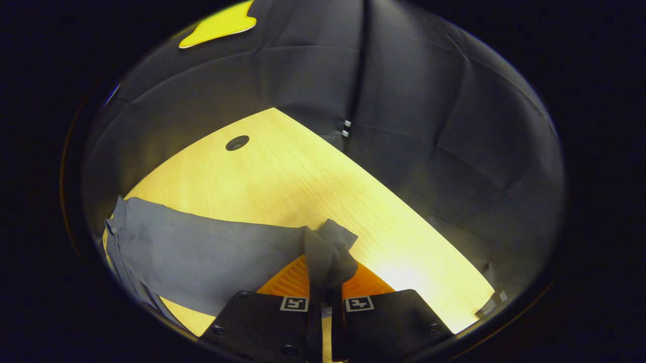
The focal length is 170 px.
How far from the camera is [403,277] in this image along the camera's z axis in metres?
0.118

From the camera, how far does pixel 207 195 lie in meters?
0.204

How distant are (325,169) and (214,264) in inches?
7.78

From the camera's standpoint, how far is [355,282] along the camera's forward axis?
86mm

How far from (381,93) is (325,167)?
0.310 metres

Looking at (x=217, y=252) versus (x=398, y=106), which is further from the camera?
(x=398, y=106)

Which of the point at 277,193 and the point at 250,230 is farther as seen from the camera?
the point at 277,193

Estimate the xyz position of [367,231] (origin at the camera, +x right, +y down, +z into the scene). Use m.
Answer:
(0.045, 0.054, 0.158)

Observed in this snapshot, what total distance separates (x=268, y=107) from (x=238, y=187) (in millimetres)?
323

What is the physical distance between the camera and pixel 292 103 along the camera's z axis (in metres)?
0.402

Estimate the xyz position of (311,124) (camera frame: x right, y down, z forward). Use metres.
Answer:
(-0.039, -0.221, 0.477)

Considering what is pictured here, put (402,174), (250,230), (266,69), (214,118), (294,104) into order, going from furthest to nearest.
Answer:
(402,174) → (294,104) → (214,118) → (266,69) → (250,230)

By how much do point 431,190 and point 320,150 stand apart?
1.500 feet

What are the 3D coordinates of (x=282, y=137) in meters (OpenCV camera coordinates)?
(-0.079, -0.105, 0.288)

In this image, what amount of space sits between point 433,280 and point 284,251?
15.8 centimetres

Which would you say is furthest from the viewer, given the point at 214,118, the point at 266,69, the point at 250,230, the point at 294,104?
the point at 294,104

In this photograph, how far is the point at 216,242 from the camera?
0.142 meters

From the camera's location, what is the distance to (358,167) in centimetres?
21.9

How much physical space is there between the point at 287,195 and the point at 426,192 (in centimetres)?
51.8

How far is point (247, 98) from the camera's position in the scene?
12.91 inches

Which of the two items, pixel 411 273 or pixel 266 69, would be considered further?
pixel 266 69

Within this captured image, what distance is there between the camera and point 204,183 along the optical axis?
0.727ft

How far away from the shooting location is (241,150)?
0.271m
